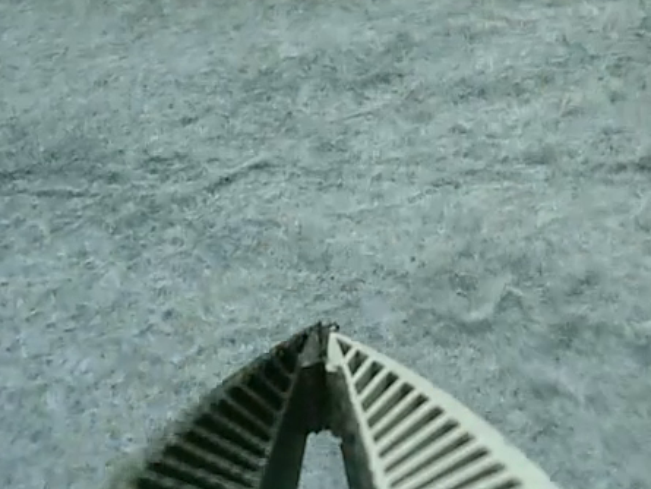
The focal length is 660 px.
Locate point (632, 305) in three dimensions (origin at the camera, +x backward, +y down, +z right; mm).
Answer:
(-162, 15, 77)

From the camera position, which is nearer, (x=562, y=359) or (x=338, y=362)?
(x=338, y=362)

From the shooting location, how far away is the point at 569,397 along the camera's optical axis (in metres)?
0.156

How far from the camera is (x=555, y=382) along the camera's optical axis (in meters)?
0.158

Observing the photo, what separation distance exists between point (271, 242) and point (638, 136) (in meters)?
0.108

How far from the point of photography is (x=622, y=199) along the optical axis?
0.575 ft

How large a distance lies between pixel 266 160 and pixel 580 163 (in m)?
0.091

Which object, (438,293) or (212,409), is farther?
(438,293)

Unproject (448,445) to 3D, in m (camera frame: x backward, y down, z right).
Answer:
(-0.093, 0.029, 0.018)

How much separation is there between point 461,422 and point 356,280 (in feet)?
0.276

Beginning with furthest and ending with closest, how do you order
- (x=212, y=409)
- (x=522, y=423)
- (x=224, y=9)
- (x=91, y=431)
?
1. (x=224, y=9)
2. (x=91, y=431)
3. (x=522, y=423)
4. (x=212, y=409)

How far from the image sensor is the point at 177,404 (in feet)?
0.569

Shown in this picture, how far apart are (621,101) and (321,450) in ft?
0.425

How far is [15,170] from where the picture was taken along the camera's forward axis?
218 millimetres

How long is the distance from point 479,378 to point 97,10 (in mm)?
186

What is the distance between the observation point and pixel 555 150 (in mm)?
186

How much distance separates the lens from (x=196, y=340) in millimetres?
181

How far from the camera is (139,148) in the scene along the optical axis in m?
0.212

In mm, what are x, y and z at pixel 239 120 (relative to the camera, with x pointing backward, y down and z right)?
(-210, -39, -27)

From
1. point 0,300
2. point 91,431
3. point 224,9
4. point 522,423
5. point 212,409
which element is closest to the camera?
point 212,409

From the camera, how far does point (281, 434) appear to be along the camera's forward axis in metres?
0.103

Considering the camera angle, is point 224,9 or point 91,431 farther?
point 224,9
